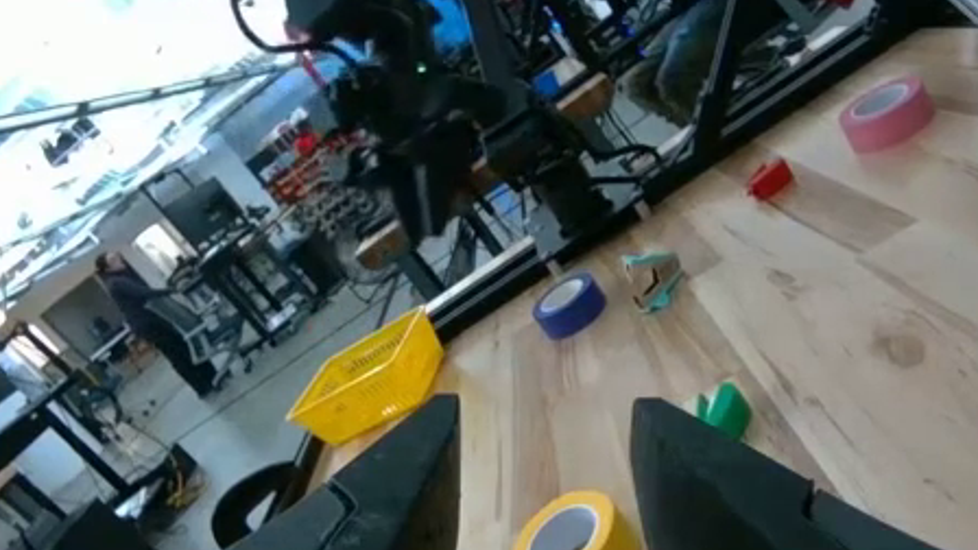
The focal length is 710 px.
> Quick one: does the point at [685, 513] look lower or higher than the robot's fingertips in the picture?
Lower.
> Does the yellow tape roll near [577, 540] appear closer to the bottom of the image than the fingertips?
Yes.
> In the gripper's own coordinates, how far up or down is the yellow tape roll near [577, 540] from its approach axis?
16.7 centimetres down.
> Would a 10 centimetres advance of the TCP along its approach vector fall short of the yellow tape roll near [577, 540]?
Yes.
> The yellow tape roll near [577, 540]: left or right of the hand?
Right.
